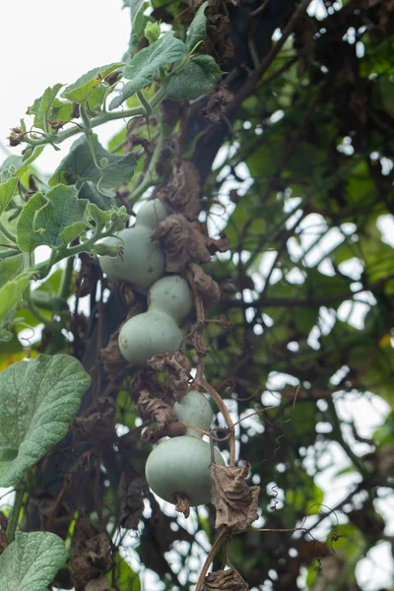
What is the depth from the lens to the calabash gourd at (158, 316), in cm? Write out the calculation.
Opposite edges: (186, 282), (127, 361)
Real size across the line of sight ≈ 10.7 cm
Size in pixels = sqrt((186 - 127)^2 + (361 - 282)^2) = 99 px
Focal length ≈ 1800 px
Distance from the camera = focal length * real size / size in pixels = 1800 * 10.7 / 99 = 194.5 cm
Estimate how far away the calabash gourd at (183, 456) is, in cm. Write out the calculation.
Opposite edges: (193, 390), (190, 506)
Real size across the line of sight ≈ 11.7 cm
Size in pixels = sqrt((193 - 190)^2 + (506 - 390)^2) = 116 px
Distance from the camera = focal length * real size / size in pixels = 1800 * 11.7 / 116 = 181.6 cm
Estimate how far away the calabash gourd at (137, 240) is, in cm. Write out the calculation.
Opposite edges: (145, 201), (145, 292)
Real size across the line of sight ≈ 10.0 cm
Size in pixels = 292 - 201 = 91 px
Distance from the camera = focal length * real size / size in pixels = 1800 * 10.0 / 91 = 197.8 cm
